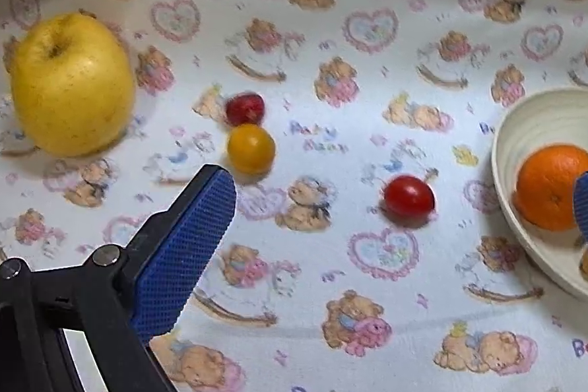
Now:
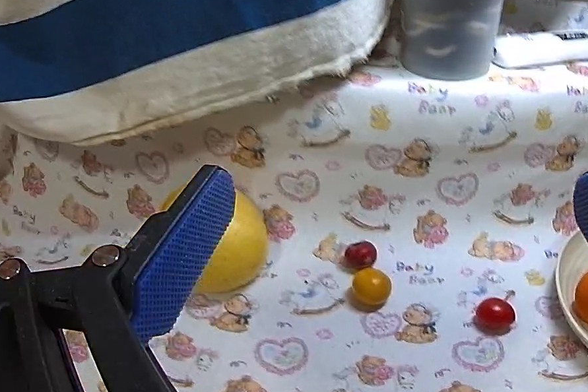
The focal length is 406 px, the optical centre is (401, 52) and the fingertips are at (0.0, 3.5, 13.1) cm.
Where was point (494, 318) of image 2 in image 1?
[407, 204]
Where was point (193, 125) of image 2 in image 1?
out of view
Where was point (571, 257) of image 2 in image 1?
[512, 134]
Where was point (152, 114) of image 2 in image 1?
out of view
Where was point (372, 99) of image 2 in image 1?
out of view
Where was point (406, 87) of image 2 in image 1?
out of view
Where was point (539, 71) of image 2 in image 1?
out of view
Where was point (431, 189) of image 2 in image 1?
[337, 27]
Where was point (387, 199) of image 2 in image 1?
[282, 39]
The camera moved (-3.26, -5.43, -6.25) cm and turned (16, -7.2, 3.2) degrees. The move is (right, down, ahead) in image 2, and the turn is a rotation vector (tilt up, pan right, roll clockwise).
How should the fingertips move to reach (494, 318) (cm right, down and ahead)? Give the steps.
Same point in image 1: (407, 204)
Lens distortion: too large to triangulate
Depth by eye ≈ 23.3 cm
Right of the camera ≈ 6.5 cm
Down from the camera ≈ 18.5 cm
Offset = (right, down, depth) - fingertips = (6.5, 18.5, 23.3) - (0.0, 3.5, 13.1) = (6.5, 15.0, 10.2) cm
Between the fingers? no
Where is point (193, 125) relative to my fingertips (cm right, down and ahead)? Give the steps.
Same point in image 1: out of view, so can't triangulate
Depth by eye ≈ 29.1 cm
Right of the camera ≈ -16.6 cm
Down from the camera ≈ 5.8 cm
Offset = (right, down, depth) - fingertips = (-16.6, 5.8, 29.1) - (0.0, 3.5, 13.1) = (-16.6, 2.3, 16.0) cm
Between the fingers? no
